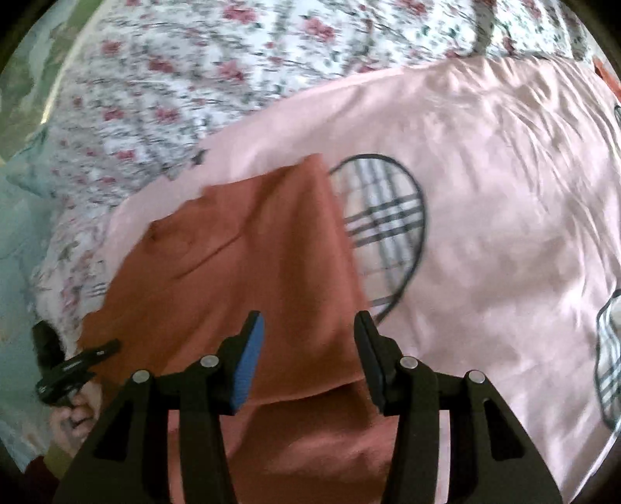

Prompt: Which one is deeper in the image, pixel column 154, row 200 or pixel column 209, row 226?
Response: Pixel column 154, row 200

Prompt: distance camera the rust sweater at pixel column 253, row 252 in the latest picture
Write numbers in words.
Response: Twenty-five centimetres

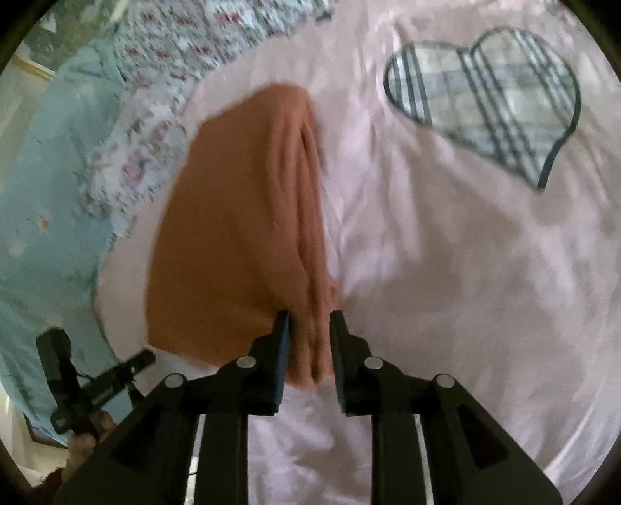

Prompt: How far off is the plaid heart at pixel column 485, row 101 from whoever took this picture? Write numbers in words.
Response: Twelve centimetres

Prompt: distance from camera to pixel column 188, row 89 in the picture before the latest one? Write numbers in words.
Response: Twenty-seven centimetres

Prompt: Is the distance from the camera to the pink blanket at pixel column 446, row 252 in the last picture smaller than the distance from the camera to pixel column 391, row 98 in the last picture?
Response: Yes

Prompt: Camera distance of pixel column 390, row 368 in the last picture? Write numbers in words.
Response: Seven centimetres

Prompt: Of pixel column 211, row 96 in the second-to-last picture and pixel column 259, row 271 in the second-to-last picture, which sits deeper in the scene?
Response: Pixel column 211, row 96 in the second-to-last picture

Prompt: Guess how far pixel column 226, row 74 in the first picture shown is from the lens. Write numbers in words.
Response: Twenty-seven centimetres

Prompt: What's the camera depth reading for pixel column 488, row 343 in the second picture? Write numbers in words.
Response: Nine centimetres

